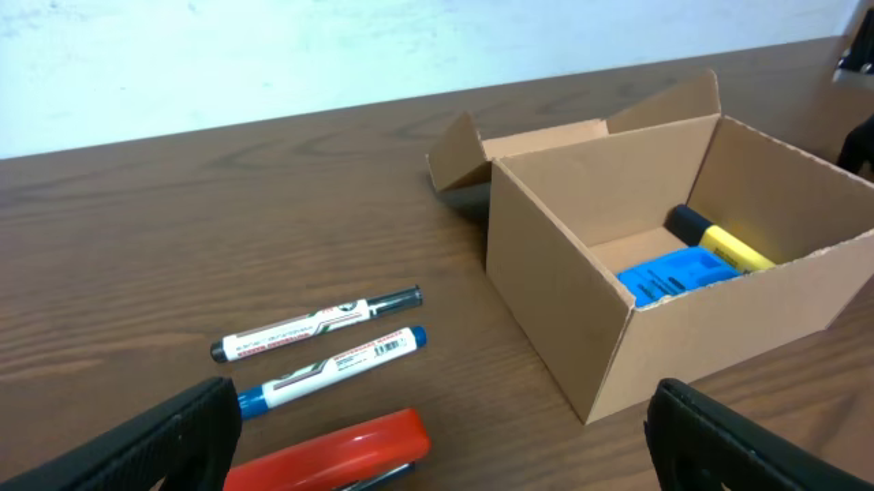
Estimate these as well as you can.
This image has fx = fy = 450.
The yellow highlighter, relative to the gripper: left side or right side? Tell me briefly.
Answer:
Hmm, right.
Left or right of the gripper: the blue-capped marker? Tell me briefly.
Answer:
left
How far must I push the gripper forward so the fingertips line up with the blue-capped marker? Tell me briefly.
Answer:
Roughly 151 millimeters ahead of the tips.
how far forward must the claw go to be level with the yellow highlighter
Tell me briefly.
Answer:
The yellow highlighter is 252 millimeters ahead.
